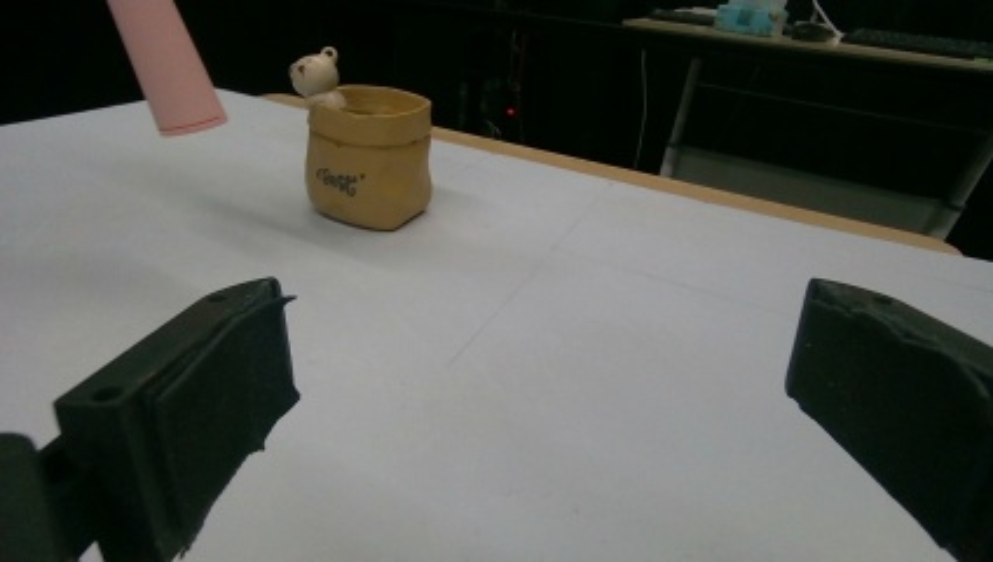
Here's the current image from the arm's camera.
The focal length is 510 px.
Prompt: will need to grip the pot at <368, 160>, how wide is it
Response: 7.5 centimeters.

